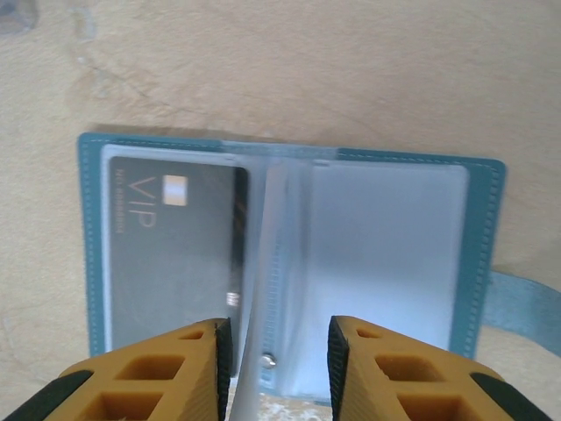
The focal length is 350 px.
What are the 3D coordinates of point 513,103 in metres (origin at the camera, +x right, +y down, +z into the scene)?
(0.081, -0.036, 0.119)

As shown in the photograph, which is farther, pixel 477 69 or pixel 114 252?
pixel 114 252

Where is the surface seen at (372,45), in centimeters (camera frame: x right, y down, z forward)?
(3.3, -5.7, 12.1)

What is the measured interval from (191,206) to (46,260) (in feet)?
0.26

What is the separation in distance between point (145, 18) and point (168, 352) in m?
0.12

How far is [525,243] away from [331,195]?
7.4 cm

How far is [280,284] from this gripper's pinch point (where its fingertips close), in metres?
0.04

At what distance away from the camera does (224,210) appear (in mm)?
129

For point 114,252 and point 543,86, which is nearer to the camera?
point 543,86

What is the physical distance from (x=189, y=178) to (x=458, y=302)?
110mm

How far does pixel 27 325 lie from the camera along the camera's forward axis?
0.16m

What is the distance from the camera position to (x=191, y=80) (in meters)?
0.13

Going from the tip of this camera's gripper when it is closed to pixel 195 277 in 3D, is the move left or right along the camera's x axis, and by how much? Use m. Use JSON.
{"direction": "left", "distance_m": 0.033}

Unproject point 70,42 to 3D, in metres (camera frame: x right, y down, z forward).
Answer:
(-0.082, -0.065, 0.134)

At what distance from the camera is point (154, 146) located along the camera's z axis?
13.0cm

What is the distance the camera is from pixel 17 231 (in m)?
0.15

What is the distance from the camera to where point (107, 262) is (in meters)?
0.14

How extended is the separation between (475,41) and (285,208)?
8.7 cm

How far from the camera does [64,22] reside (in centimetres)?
13.3

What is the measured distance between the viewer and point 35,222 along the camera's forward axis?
0.15m

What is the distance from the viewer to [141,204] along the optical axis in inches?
5.22

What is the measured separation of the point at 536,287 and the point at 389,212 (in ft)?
0.20

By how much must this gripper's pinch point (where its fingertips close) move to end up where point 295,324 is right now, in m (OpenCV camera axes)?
(0.006, 0.012, 0.042)

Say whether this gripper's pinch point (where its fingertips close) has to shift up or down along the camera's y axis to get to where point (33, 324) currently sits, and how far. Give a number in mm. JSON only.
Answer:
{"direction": "down", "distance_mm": 20}
